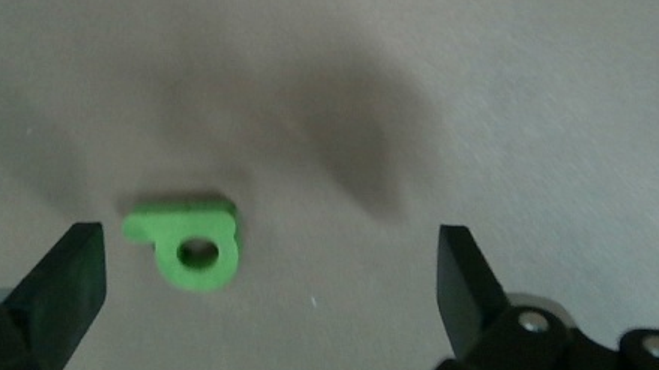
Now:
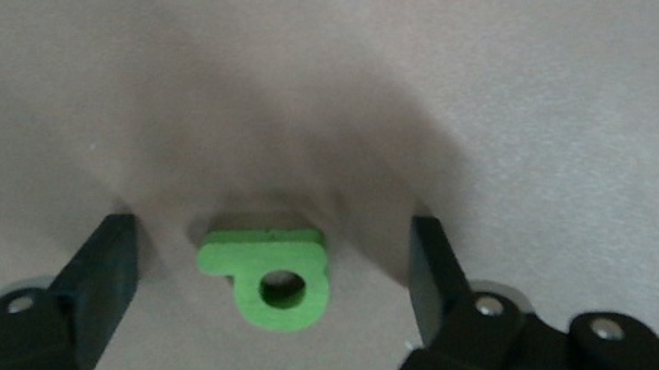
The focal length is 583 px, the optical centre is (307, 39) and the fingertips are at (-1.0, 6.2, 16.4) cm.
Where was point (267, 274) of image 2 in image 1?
[184, 240]
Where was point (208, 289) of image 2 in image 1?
[135, 255]
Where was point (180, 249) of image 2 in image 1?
[109, 219]
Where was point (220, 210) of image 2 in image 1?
[144, 184]
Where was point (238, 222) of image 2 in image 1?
[161, 195]
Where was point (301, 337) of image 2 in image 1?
[216, 297]
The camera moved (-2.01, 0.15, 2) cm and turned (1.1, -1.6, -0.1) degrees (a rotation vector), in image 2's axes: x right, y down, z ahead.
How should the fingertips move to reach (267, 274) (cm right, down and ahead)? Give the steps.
In image 1: (184, 240)
Lens distortion: small
Corrected for the turn = (184, 240) rotated by (-1.1, 1.6, 0.1) degrees = (200, 251)
Shift in x = 200 - 267 = -67 px
Pixels from centre = 200 - 307 = -107 px
Depth = (focal length * move right - pixels from centre * move ahead) / shift = (583 * (-2.01) - (-107) * 2) / (-67) = (-1171.83 - (-214)) / (-67) = -957.83 / (-67) = 14.3 cm
Right of the camera = (x - centre x) * depth / focal length = (267 - 307) * 14.3 / 583 = -1.0 cm
Down from the camera = (y - centre y) * depth / focal length = (274 - 39) * 14.3 / 583 = 5.8 cm
Offset = (right, down, depth) - fingertips = (-1.0, 5.8, 14.3) - (-1.0, 6.2, 16.4) = (0.0, -0.4, -2.1) cm
Would closing now pinch that exact spot? yes
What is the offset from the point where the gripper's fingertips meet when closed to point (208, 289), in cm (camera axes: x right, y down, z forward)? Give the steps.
In image 1: (135, 255)
Lens distortion: small
Corrected for the turn = (135, 255) rotated by (-1.1, 1.6, 0.1) degrees = (151, 266)
Shift in x = 151 - 208 = -57 px
Pixels from centre = 151 - 307 = -156 px
Depth = (focal length * move right - pixels from centre * move ahead) / shift = (583 * (-2.01) - (-156) * 2) / (-57) = (-1171.83 - (-312)) / (-57) = -859.83 / (-57) = 15.1 cm
Right of the camera = (x - centre x) * depth / focal length = (208 - 307) * 15.1 / 583 = -2.6 cm
Down from the camera = (y - centre y) * depth / focal length = (289 - 39) * 15.1 / 583 = 6.5 cm
Offset = (right, down, depth) - fingertips = (-2.6, 6.5, 15.1) - (-1.0, 6.2, 16.4) = (-1.6, 0.3, -1.3) cm
Would closing now pinch that exact spot? yes
